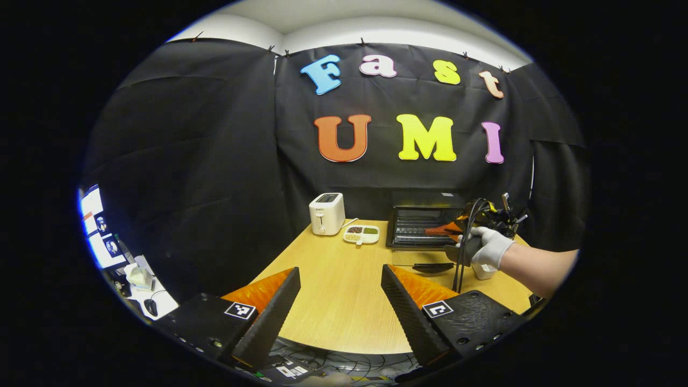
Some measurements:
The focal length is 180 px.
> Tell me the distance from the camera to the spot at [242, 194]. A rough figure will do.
Close to 29 in.
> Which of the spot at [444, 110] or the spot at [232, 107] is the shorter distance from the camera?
The spot at [232, 107], I think.
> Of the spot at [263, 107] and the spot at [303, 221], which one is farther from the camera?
I think the spot at [303, 221].
